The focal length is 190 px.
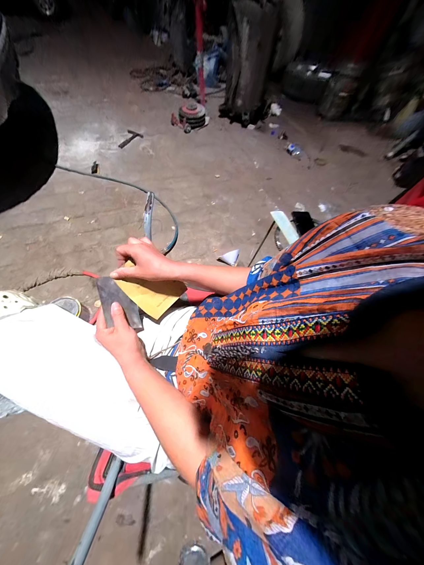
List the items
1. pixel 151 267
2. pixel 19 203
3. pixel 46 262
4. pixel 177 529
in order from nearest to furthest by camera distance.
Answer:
pixel 151 267 → pixel 177 529 → pixel 46 262 → pixel 19 203

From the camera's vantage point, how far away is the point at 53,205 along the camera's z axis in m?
1.176

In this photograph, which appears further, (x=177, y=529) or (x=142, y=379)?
(x=177, y=529)

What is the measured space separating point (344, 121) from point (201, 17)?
4.714 feet

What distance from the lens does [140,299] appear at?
416 millimetres

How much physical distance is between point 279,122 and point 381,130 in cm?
89.7

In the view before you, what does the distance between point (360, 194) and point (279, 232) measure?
119.5 cm

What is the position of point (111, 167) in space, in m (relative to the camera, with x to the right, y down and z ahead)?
(-0.731, -0.839, 1.371)

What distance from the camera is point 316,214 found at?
128.7 centimetres

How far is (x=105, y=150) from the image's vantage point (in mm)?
1489

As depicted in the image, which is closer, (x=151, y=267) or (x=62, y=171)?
(x=151, y=267)

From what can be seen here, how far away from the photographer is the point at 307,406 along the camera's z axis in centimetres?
18.3

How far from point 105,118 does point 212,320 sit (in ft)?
7.099

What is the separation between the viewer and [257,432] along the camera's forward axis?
0.213m

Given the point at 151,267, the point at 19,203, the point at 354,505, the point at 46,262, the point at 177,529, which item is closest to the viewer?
the point at 354,505

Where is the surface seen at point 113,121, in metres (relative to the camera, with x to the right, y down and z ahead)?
(-0.841, -1.380, 1.613)

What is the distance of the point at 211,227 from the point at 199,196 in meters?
0.296

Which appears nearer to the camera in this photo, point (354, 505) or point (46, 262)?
point (354, 505)

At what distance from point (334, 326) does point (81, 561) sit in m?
0.463

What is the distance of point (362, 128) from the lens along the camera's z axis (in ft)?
5.640

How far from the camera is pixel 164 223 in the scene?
3.920ft

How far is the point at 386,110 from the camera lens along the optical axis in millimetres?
1599

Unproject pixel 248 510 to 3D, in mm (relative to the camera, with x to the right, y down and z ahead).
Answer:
(36, 227, 188)
